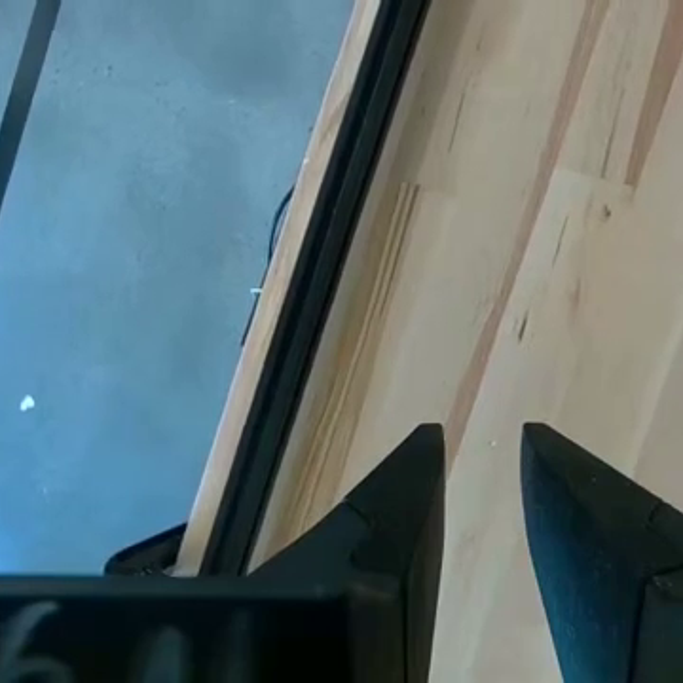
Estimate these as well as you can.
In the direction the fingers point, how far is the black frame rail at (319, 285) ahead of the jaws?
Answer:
~247 millimetres
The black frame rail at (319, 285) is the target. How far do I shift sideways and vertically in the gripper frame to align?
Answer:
76 millimetres to the left and 32 millimetres down
